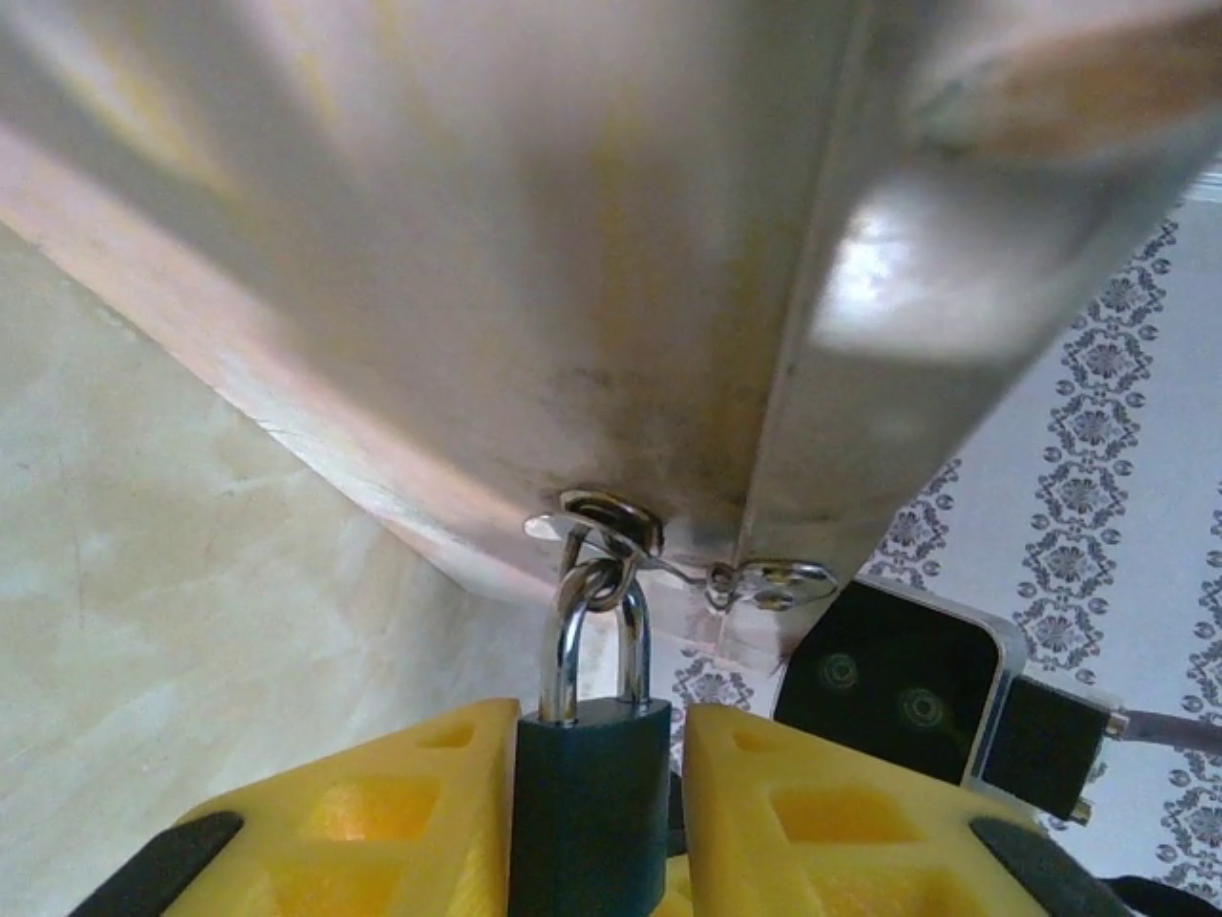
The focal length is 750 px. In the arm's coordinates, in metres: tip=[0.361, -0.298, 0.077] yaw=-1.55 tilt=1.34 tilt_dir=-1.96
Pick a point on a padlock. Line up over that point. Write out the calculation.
Padlock: at (592, 768)
Going straight down, the gripper lands at: (188, 627)
Offset right in the picture ≈ -0.007 m, after correcting for the viewing angle (in raw pixels, the point is right of the landing spot)
Offset up in the picture ≈ 0.010 m, after correcting for the viewing angle (in raw pixels, the point is below the landing spot)
Picture right, in the arm's axes = (cos(yaw), sin(yaw)) = (cos(-1.55), sin(-1.55)) = (0.021, -1.000)
Picture up, in the arm's axes = (-sin(yaw), cos(yaw)) = (1.000, 0.021)
Move = offset right × picture right + offset up × picture up = -0.007 × (0.021, -1.000) + 0.010 × (1.000, 0.021) = (0.010, 0.007) m
Goal = tip + move = (0.361, -0.298) + (0.010, 0.007) = (0.371, -0.291) m
Length of the move = √(0.010² + 0.007²) = 0.012 m
Lined up already (within 0.02 m)? 0.012 < 0.02, so yes
